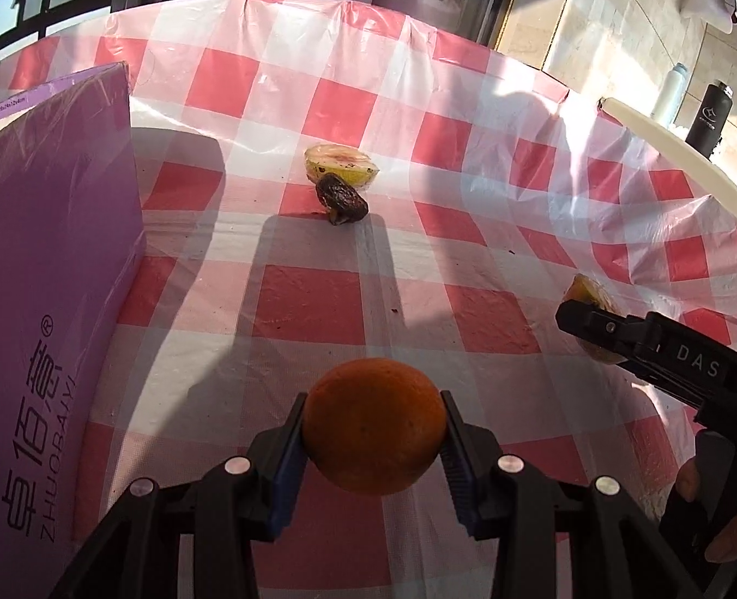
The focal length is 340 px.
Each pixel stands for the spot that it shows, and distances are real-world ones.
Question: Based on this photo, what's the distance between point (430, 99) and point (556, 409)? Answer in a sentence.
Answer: The direct distance between point (430, 99) and point (556, 409) works out to 10.9 inches.

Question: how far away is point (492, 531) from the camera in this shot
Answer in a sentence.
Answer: The distance between the camera and point (492, 531) comes out to 2.3 inches.

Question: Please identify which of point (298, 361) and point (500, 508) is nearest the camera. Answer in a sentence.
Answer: Of the two, point (298, 361) and point (500, 508), the one nearest the camera is point (500, 508).

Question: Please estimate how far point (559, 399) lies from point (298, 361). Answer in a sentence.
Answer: The actual distance between point (559, 399) and point (298, 361) is close to 5.8 inches.

